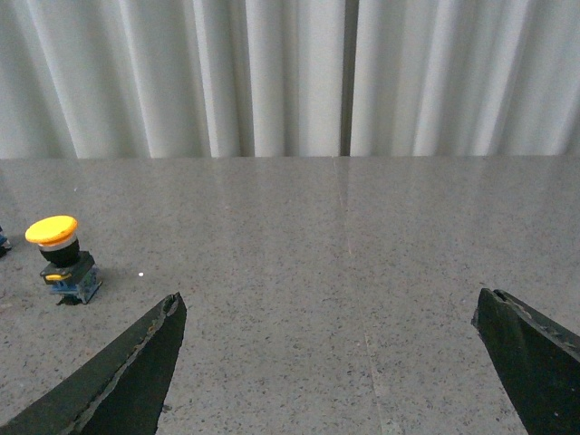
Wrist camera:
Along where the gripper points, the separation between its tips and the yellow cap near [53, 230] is 17.3 centimetres.
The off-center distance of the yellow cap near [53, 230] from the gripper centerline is 20.3 centimetres to the left.
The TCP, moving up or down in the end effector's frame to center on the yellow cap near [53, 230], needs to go 8.3 centimetres down.
